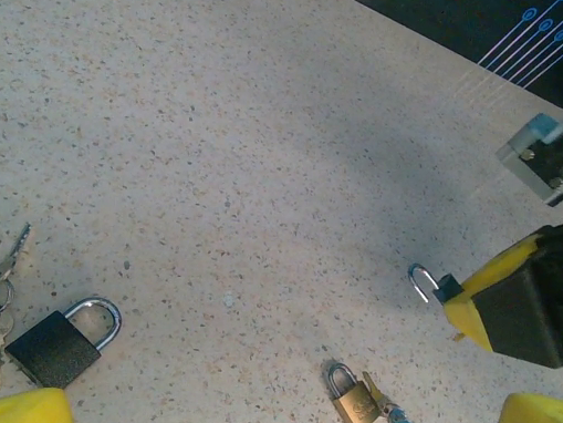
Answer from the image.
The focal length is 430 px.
(1) With the gripper at the image centre, which of its sides is more likely to bump the black padlock seen at column 55, row 350, left or right?
a) right
b) left
Solution: b
(2) Measuring in pixels up from the bottom edge of the photo, is the black padlock seen at column 55, row 350 at a lesser height than the small key seen at column 394, row 416?
a) yes
b) no
Solution: b
(3) Which direction, left or right as seen by the camera, moves the brass padlock seen at column 354, row 395 horizontally farther from the black padlock seen at column 55, row 350?
a) right
b) left
Solution: a
(4) Suppose the picture is drawn on a screen starting at its bottom row. Which shows up first, the black padlock seen at column 55, row 350 or the small key seen at column 394, row 416?
a) the black padlock
b) the small key
Solution: b
